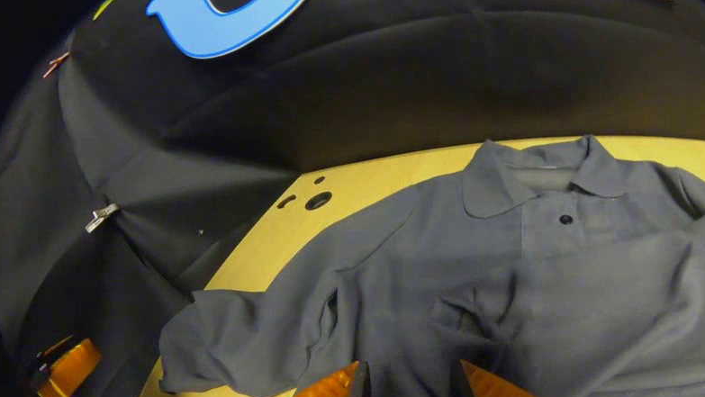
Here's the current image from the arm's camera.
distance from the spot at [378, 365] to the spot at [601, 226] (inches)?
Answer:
10.3 inches
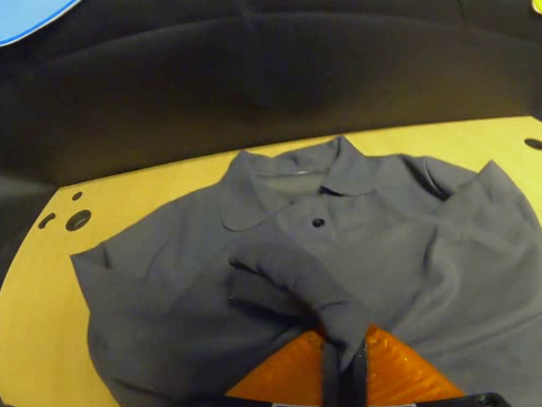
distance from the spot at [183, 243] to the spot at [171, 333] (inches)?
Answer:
5.0 inches
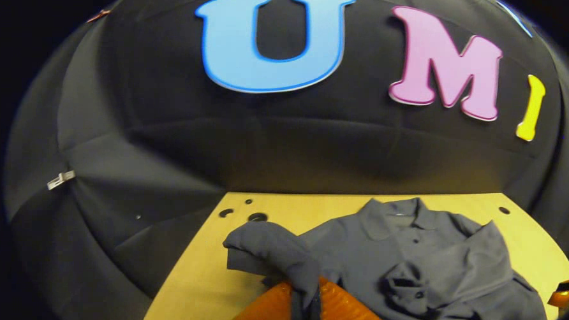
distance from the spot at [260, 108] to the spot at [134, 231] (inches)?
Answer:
22.6 inches
